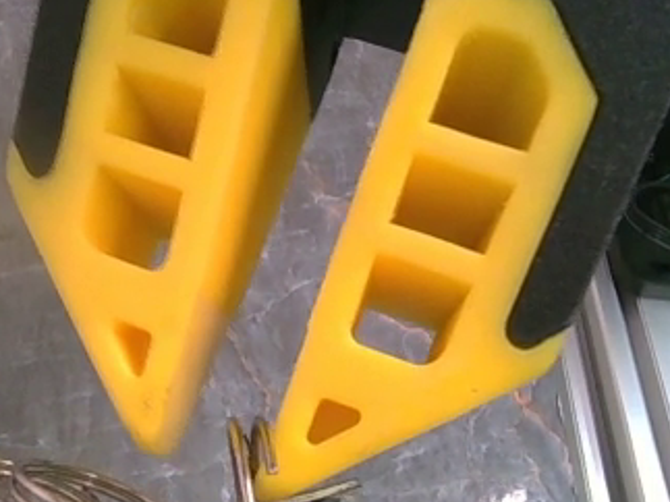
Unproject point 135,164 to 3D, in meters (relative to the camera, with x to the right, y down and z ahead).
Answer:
(-0.022, -0.009, 0.088)

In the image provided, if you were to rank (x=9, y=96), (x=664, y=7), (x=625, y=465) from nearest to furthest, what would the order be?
(x=664, y=7)
(x=625, y=465)
(x=9, y=96)

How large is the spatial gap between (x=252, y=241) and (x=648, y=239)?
0.293 meters

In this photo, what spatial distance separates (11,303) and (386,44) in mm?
225

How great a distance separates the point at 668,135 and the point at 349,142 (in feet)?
0.471

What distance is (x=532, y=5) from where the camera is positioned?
3.23 inches

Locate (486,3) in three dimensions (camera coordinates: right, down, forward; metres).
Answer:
(0.015, -0.024, 0.082)

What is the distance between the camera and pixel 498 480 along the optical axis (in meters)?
0.297

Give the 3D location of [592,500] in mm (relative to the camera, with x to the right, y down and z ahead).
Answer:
(91, 89, 299)

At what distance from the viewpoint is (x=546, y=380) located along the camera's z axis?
32.8 cm

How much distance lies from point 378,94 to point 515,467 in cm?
20.6

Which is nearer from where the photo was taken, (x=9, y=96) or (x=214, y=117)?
(x=214, y=117)

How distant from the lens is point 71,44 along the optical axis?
88 mm

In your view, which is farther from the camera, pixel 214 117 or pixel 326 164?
pixel 326 164

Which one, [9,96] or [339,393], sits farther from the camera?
[9,96]

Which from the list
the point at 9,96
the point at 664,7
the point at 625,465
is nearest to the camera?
the point at 664,7

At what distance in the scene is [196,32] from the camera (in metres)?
0.096

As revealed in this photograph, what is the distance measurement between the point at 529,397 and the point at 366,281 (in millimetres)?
251

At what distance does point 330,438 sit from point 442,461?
0.217 m

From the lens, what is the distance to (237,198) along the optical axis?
3.63 inches

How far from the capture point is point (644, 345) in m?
0.349

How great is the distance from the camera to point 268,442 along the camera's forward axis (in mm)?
92

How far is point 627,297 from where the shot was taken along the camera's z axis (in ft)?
1.196
